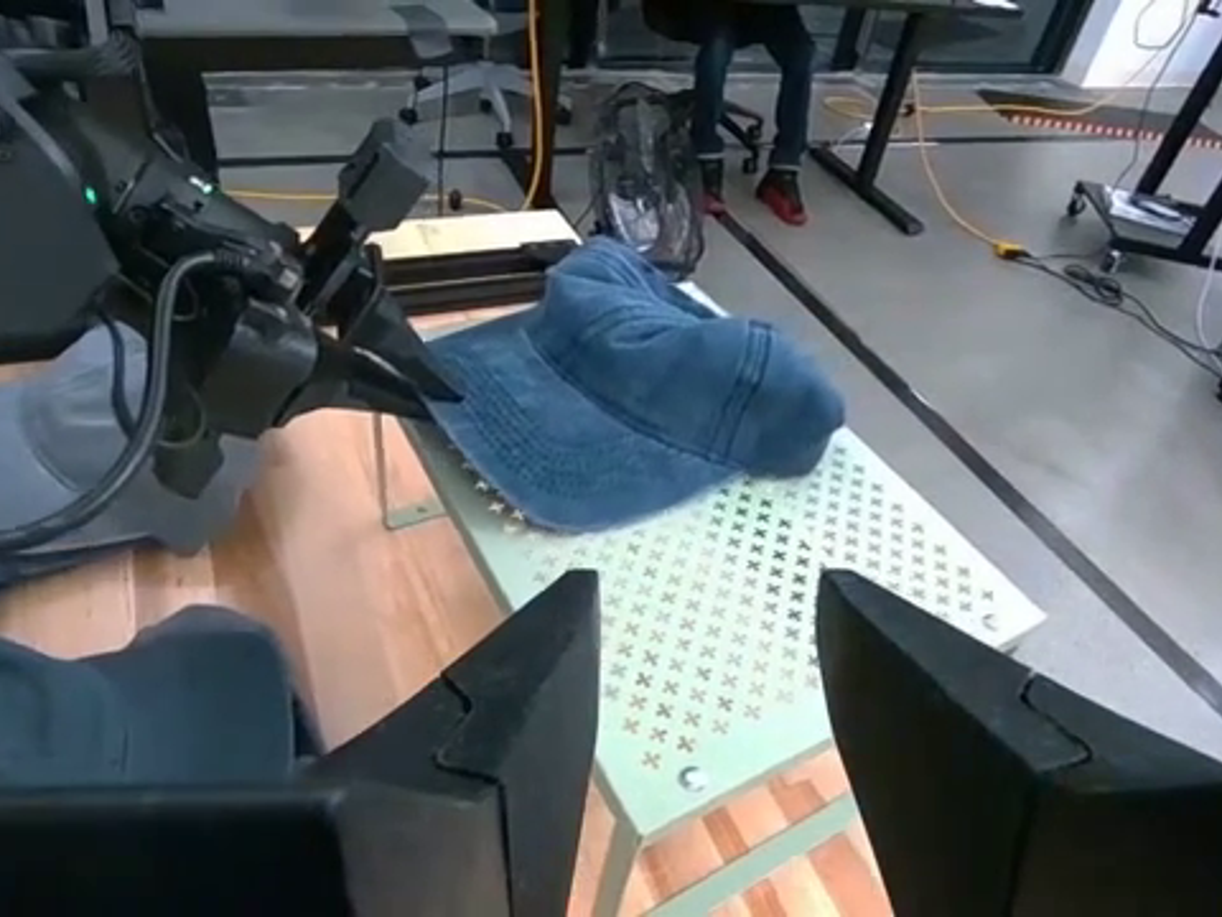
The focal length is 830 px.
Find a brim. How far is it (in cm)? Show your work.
Position in the image: (584, 472)
Opposite edges: (432, 344), (655, 512)
Apparent size = sqrt((655 - 432)^2 + (512 - 344)^2) = 279 px
Real size ≈ 14.5 cm
Depth = focal length * real size / apparent size = 830 * 14.5 / 279 = 43.1 cm
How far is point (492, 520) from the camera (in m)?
0.389
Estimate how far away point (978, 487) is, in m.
2.087
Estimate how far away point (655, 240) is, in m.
2.314
